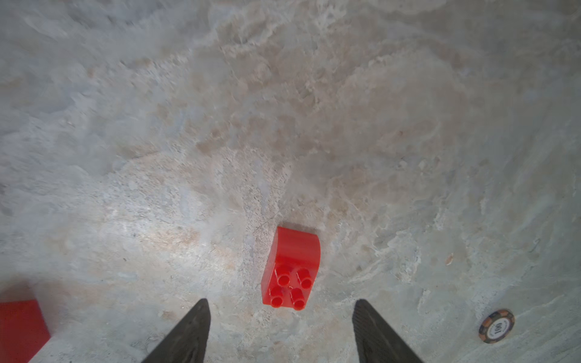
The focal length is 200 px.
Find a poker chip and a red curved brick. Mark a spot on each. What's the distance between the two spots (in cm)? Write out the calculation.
Poker chip: pixel (496, 326), depth ≈ 22.2 cm
Red curved brick: pixel (290, 267), depth ≈ 13.8 cm
Gap in the image plane ≈ 24.6 cm
Depth gap = 22.2 − 13.8 = 8.4 cm
Total distance = √(gap in the image plane² + depth gap²) = √(24.6² + 8.4²) = 26.0 cm
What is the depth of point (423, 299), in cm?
19.6
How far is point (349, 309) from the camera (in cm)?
18.5
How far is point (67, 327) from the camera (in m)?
0.145
